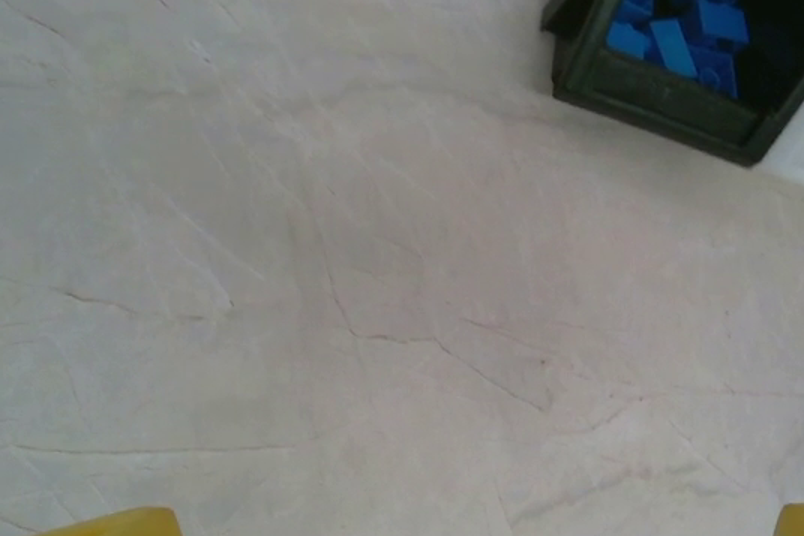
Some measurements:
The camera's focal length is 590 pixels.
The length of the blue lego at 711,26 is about 3.7 centimeters.
